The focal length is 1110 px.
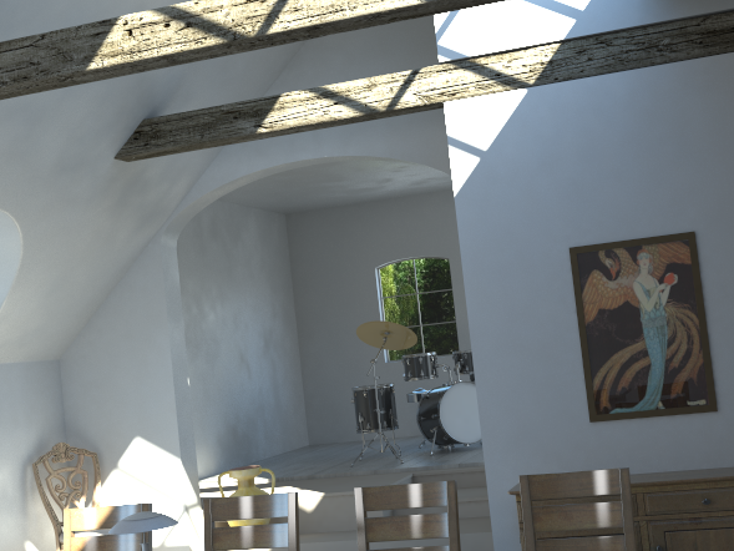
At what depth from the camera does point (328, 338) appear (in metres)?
13.9

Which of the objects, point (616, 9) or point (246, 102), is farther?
point (246, 102)

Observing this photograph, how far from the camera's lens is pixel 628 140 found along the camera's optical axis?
6499 mm

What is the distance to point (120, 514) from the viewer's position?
5314 millimetres

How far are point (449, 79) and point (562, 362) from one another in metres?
1.89

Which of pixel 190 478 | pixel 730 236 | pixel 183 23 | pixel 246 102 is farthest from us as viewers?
pixel 190 478

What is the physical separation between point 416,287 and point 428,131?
18.4ft

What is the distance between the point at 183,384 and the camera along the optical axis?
8.99 m

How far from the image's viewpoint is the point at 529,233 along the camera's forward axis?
21.9 ft

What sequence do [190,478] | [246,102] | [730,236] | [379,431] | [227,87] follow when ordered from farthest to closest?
[379,431], [190,478], [227,87], [246,102], [730,236]

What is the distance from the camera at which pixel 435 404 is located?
434 inches

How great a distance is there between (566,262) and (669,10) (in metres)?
1.60

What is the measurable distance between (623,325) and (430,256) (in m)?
7.12

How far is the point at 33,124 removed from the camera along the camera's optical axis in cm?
667

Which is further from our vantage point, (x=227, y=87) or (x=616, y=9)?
(x=227, y=87)

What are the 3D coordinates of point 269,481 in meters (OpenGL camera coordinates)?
(-0.92, -1.95, -10.48)

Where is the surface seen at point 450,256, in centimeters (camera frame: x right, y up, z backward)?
(102, 24, -1346)

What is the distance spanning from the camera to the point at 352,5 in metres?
4.99

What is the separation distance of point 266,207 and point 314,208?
2.60ft

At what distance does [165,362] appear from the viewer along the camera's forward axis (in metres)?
8.86

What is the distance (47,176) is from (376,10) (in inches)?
122

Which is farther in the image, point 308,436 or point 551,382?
point 308,436

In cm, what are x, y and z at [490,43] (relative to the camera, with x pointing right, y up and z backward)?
(76, 143, -679)
